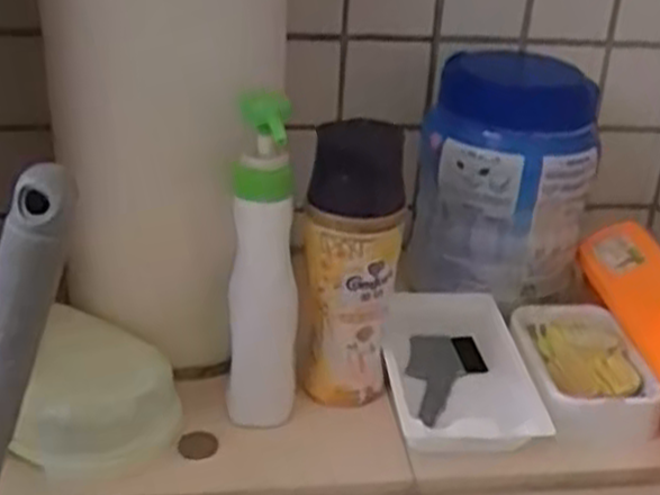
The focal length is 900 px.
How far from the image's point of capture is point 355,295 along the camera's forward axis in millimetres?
583

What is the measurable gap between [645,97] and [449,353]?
313mm

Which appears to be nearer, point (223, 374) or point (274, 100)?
point (274, 100)

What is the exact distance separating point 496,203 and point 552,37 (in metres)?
0.200

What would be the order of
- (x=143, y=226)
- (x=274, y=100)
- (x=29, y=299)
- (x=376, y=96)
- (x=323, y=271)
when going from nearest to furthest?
(x=29, y=299) → (x=274, y=100) → (x=323, y=271) → (x=143, y=226) → (x=376, y=96)

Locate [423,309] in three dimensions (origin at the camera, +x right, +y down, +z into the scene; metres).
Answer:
(0.072, 0.048, 0.690)

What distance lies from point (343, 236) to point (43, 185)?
19.8cm

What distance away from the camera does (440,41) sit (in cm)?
75.7

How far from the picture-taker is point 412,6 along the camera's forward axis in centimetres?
77.1

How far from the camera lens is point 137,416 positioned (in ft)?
1.811

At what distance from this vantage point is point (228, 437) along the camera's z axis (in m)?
0.602

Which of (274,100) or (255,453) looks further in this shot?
(255,453)

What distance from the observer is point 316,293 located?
1.906 ft

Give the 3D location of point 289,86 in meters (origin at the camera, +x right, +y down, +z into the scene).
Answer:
(-0.035, -0.138, 0.769)

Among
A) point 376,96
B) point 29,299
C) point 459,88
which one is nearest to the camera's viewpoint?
point 29,299

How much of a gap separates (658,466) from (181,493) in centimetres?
31.0

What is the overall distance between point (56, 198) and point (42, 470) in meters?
0.210

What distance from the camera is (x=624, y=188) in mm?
848

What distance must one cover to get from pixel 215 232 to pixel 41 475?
185 mm

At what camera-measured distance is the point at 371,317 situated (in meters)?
0.599

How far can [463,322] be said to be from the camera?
702mm

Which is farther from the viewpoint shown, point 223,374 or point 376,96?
point 376,96

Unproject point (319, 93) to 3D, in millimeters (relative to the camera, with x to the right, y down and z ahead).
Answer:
(-9, -138, 808)
